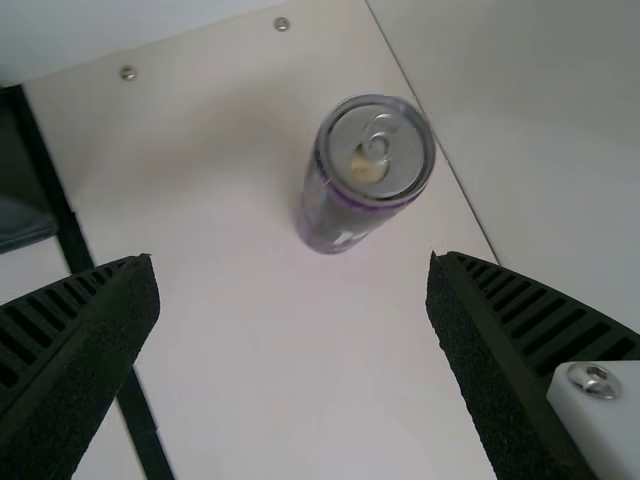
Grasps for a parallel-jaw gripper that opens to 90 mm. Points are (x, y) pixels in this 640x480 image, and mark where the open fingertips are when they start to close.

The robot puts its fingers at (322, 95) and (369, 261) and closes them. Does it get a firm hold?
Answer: Yes

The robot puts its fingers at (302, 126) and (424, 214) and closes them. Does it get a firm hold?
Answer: Yes

